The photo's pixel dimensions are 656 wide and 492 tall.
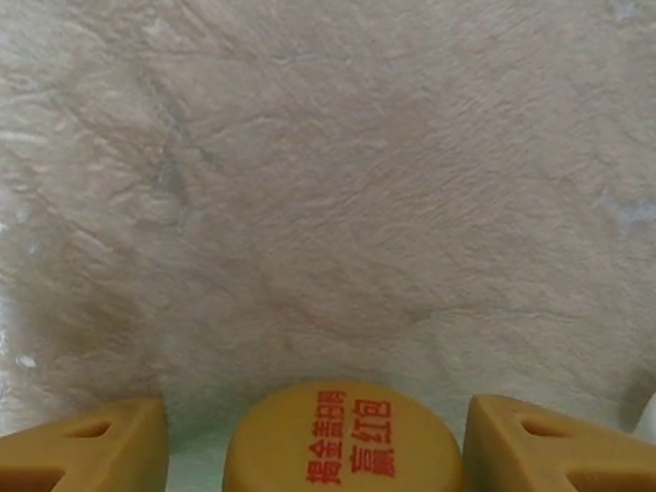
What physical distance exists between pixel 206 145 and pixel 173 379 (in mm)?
36

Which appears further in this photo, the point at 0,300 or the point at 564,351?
the point at 564,351

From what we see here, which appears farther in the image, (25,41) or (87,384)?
(87,384)

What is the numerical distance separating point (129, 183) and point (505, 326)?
59 mm

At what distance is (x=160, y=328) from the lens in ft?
0.29

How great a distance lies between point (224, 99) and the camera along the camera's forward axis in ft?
0.25

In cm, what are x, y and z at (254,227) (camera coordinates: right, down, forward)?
(-1.0, -0.2, 8.4)

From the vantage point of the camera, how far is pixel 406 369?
101 millimetres

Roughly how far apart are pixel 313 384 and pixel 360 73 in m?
0.04

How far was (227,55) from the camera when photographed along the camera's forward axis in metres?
0.07

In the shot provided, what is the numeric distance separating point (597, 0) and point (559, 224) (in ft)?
0.10

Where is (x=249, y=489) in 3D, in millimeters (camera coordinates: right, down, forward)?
(-9, 27, 75)

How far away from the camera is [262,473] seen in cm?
7.6

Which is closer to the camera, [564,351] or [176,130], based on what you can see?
[176,130]

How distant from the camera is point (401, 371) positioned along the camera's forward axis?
0.10 m

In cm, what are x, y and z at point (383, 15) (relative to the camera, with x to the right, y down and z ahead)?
(0.7, -2.7, 7.4)

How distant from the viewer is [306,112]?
0.08m

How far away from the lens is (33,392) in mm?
90

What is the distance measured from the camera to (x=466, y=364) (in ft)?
0.34

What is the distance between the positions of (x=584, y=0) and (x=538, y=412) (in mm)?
53
